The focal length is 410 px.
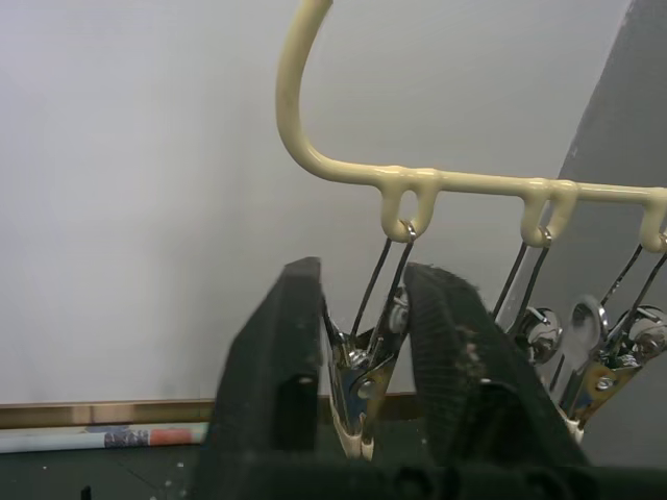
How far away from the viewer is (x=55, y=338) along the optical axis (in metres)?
0.833

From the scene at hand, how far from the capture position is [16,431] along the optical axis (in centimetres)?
87.7

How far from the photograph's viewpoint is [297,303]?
0.078 metres

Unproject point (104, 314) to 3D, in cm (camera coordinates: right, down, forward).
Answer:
(-47.2, 13.1, 83.4)

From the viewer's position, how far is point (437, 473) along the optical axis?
46 mm

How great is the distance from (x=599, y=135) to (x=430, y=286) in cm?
90.0

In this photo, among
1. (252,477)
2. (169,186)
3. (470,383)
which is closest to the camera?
(252,477)

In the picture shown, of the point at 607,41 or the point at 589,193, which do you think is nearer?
the point at 589,193

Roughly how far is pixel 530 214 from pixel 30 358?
3.287 feet

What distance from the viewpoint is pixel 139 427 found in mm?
942

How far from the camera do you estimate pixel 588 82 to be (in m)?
0.795

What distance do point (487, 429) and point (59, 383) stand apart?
1061mm

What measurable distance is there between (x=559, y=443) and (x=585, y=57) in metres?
0.924

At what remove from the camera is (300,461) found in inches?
1.81

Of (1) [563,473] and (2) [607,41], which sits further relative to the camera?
(2) [607,41]

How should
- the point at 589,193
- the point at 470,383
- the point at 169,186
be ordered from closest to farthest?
the point at 470,383 < the point at 589,193 < the point at 169,186

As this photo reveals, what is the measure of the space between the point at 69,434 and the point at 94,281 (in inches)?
14.86

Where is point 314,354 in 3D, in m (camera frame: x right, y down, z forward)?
(-0.003, 0.017, 0.067)

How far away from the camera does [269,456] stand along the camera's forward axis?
0.047 m

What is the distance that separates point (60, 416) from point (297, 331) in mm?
1088

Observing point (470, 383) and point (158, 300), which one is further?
point (158, 300)

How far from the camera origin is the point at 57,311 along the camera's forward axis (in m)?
0.810

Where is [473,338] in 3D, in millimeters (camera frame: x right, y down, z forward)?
(24, 15, 71)
